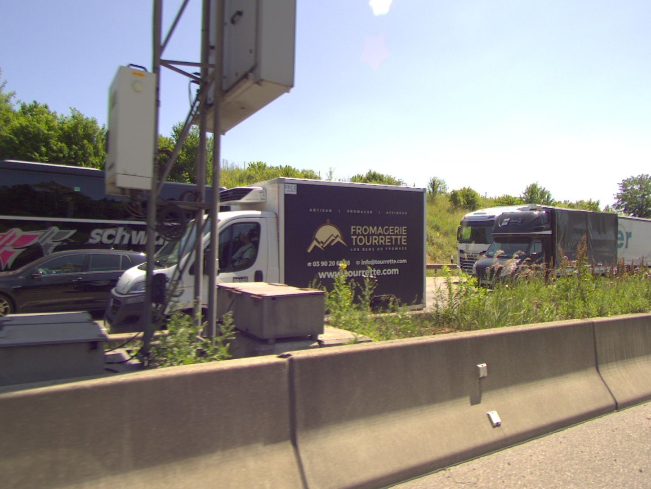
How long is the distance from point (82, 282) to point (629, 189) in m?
81.5

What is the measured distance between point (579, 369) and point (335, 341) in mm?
2722

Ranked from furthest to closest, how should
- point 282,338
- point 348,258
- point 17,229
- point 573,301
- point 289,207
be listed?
point 17,229
point 348,258
point 289,207
point 573,301
point 282,338

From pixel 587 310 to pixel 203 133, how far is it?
4.43 meters

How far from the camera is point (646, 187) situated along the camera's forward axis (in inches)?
2901

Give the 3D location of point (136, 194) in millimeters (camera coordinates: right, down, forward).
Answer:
(-1327, -337, 3037)

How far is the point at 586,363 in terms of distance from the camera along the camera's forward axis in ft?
14.9

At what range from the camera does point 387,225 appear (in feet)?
25.9

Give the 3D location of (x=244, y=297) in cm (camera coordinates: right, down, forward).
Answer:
(-56, 35, 301)

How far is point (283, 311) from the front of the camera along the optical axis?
3147 mm

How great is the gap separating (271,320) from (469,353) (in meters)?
1.65

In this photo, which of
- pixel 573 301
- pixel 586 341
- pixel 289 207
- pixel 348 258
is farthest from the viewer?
pixel 348 258

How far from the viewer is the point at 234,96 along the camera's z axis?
3264mm

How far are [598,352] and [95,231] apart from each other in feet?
39.6

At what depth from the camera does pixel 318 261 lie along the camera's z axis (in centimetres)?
715

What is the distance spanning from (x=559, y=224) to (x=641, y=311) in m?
14.2

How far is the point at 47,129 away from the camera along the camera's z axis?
23774mm

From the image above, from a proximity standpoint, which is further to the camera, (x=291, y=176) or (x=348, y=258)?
(x=348, y=258)

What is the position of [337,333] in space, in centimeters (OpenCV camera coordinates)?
(9, 67, 349)

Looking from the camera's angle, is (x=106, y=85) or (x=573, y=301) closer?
(x=106, y=85)

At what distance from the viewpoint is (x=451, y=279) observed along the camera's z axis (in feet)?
19.3

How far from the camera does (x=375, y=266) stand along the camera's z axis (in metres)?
7.80

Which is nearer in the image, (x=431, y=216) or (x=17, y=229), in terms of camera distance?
(x=431, y=216)
